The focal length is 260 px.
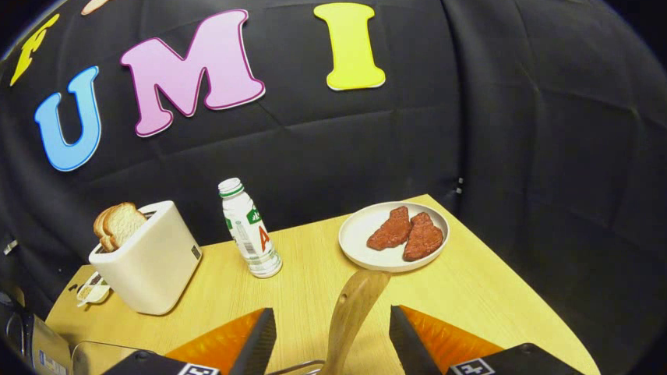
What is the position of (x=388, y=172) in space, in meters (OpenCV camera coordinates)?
(0.159, -0.049, 0.707)

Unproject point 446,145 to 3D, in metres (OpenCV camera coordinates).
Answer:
(0.357, -0.155, 0.724)

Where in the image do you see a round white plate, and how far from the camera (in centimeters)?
[358,237], 47.7 centimeters

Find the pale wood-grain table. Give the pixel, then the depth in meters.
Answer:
[499,295], 0.256 meters

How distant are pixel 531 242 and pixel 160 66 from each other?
1142 millimetres

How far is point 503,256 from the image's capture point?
2.082ft

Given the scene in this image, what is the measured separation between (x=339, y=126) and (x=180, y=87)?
0.43m

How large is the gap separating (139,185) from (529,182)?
1066 millimetres

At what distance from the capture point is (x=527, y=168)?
1.708 feet

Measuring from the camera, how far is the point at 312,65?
1.821 ft

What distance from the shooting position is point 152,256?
1.094 ft

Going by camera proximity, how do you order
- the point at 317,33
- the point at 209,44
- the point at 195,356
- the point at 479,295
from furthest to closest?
the point at 317,33 > the point at 209,44 > the point at 479,295 > the point at 195,356

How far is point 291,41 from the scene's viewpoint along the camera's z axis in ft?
1.70

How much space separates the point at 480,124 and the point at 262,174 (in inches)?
25.48

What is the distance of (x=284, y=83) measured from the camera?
0.56m

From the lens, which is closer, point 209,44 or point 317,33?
point 209,44

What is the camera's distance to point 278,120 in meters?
0.58

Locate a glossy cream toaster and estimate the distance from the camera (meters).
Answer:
(145, 268), 0.307 meters

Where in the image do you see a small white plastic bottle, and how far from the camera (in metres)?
[248,237], 0.383 metres

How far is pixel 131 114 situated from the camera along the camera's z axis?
0.46 metres

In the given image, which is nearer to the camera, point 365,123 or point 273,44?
point 273,44
